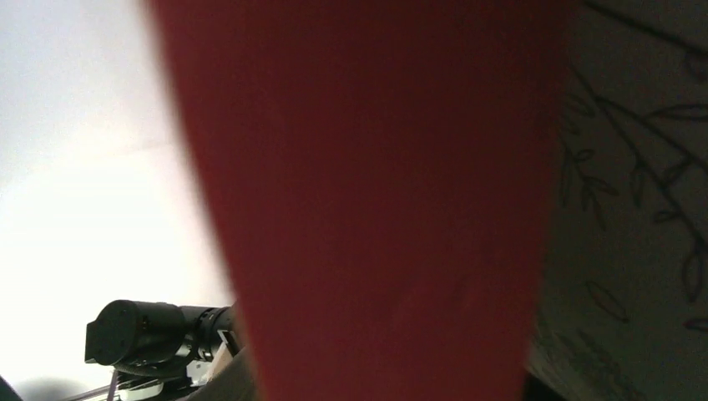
distance from camera to the point at 40,195?
29.0 inches
Can you tell me whether the point at 673,152 or the point at 20,137 is closer to the camera?
The point at 673,152
By what amount is the point at 144,323 deeper than the point at 627,144?
11.2 inches
Along the viewing direction, how far away is the point at 185,343?
14.3 inches
Any idea how far the point at 20,137 is from the point at 185,343?
25.6 inches
How much distance lies between the point at 144,323 and the point at 108,118, point to point?
22.3 inches
quick q: the point at 108,118 under 52 inches from the cam? True or false?
True
